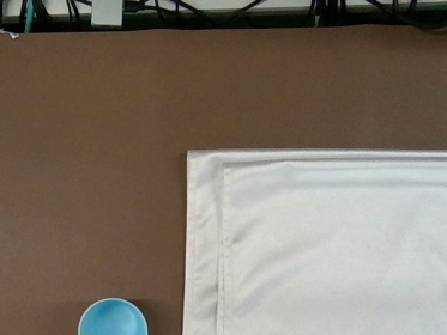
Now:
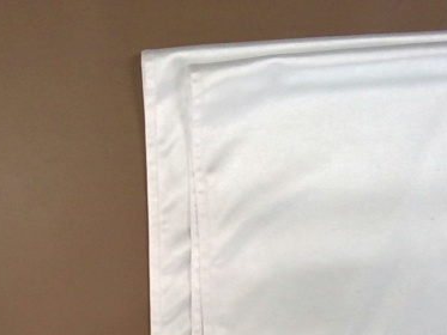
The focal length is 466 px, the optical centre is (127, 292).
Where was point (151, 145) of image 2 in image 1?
[191, 219]
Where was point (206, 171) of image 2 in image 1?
[232, 241]
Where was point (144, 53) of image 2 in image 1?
[189, 152]
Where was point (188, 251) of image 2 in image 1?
[215, 302]
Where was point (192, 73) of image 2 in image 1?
[225, 168]
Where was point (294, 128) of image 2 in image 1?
[301, 213]
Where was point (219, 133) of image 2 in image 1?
[244, 213]
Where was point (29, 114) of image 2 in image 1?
[99, 190]
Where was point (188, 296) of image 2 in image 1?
out of view
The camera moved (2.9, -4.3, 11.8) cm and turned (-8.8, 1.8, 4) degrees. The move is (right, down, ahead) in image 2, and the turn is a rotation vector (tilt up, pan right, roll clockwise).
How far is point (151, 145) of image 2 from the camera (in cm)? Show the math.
In image 1: (191, 219)
Lens distortion: small
Without the rotation = (191, 219) rotated by (8.8, -1.8, -4) degrees = (170, 140)
Disparity in x = 170 - 151 = 19 px
Pixels from centre = 170 - 127 = 43 px
Depth = (focal length · move right - pixels from centre · move ahead) / disparity = (466 · 2.9 - 43 · 11.8) / 19 = (1351.4 - 507.4) / 19 = 844 / 19 = 44.4 cm
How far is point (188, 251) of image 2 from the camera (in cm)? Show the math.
In image 1: (215, 302)
Lens distortion: small
Without the rotation = (215, 302) rotated by (8.8, -1.8, -4) degrees = (199, 225)
Disparity in y = 225 - 251 = -26 px
Pixels from centre = 225 - 292 = -67 px
Depth = (focal length · move down - pixels from centre · move ahead) / disparity = (466 · (-4.3) - (-67) · 11.8) / (-26) = (-2003.8 - (-790.6)) / (-26) = -1213.2 / (-26) = 46.7 cm
